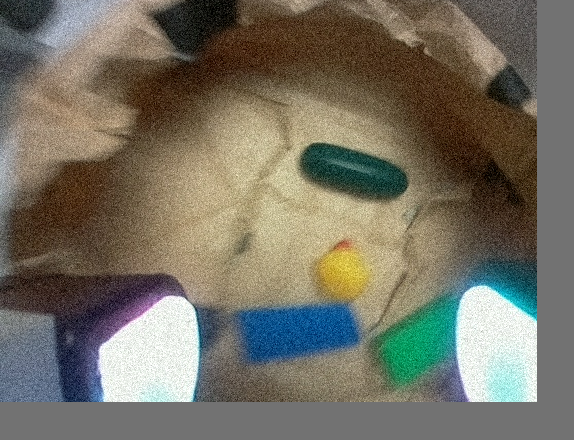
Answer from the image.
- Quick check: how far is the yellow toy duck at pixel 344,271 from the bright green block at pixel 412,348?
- about 64 millimetres
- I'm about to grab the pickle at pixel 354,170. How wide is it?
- about 28 millimetres
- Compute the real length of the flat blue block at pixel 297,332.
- about 69 millimetres
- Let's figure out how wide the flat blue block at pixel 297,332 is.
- about 29 millimetres
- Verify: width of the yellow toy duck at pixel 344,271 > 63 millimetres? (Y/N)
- N
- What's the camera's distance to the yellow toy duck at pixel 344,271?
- about 209 millimetres
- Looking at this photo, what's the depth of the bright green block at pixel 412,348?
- about 205 millimetres
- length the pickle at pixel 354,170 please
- about 74 millimetres
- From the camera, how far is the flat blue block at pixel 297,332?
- about 201 millimetres
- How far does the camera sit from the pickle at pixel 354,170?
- about 223 millimetres
